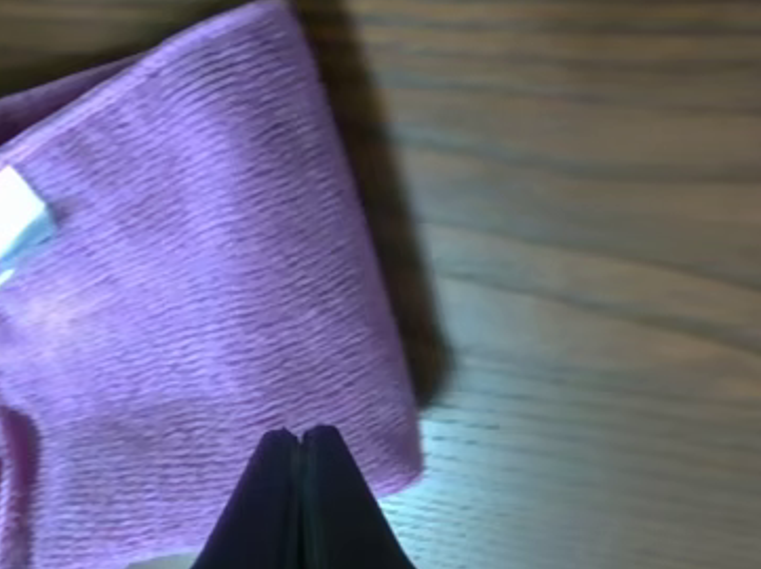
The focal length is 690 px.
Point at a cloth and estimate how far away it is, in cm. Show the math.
Location: (186, 329)
Opposite edges: (27, 91), (189, 550)
Size in pixels = sqrt((189 - 27)^2 + (550 - 91)^2) = 487 px
True size ≈ 12.8 cm
Depth = focal length * true size / size in pixels = 690 * 12.8 / 487 = 18.1 cm
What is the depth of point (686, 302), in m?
0.159
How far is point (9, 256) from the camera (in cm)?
17.3
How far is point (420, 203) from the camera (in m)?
0.171
